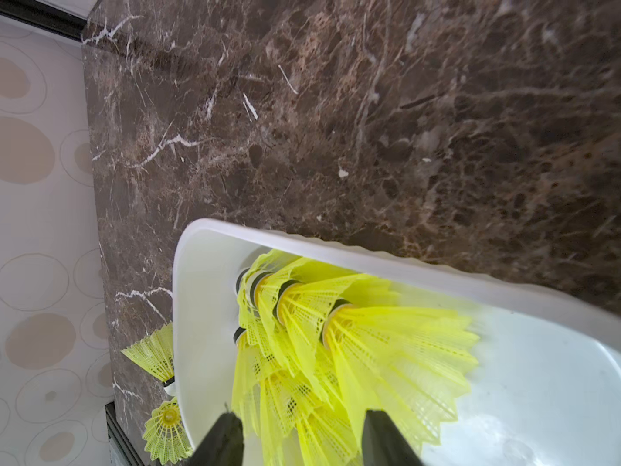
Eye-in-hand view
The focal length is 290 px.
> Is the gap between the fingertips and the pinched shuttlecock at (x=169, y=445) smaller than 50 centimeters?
Yes
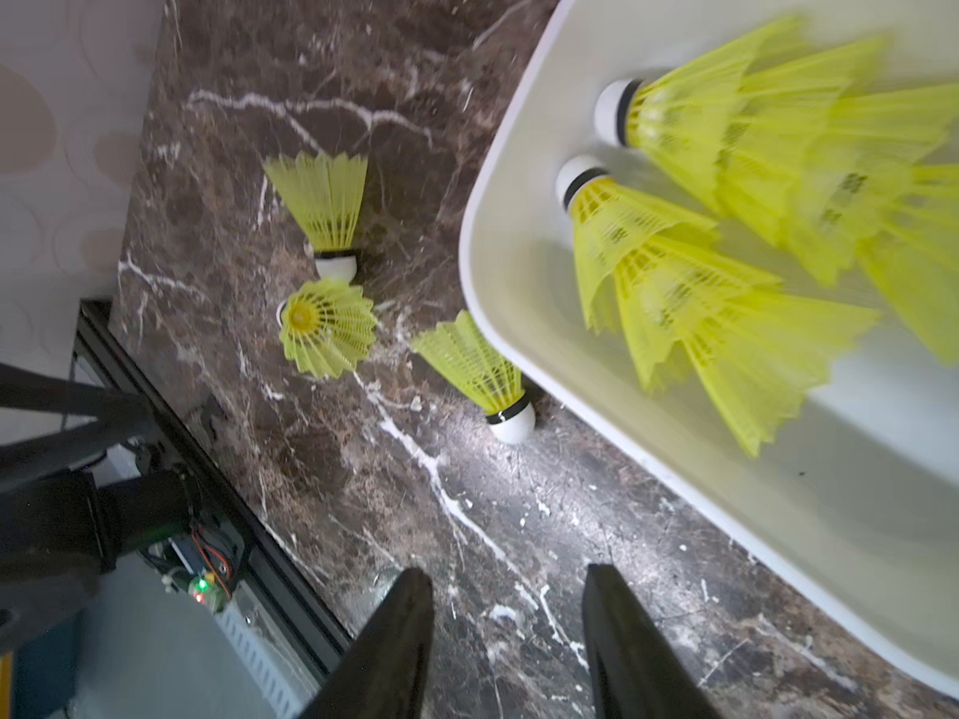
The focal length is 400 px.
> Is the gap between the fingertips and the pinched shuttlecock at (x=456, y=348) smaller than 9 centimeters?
No
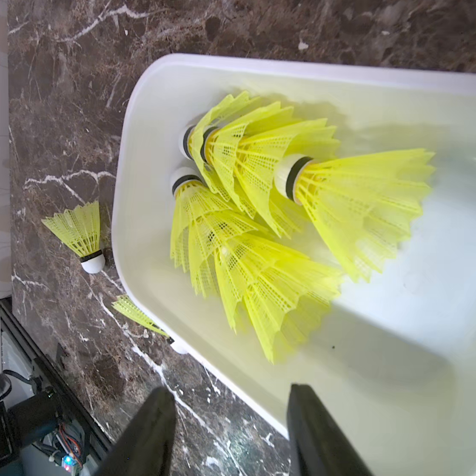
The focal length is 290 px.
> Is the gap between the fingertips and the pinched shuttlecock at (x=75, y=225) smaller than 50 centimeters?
Yes
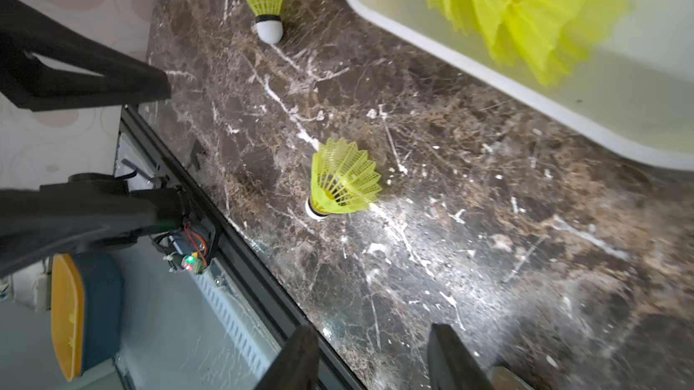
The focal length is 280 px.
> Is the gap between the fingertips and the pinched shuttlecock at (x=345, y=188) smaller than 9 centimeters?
No
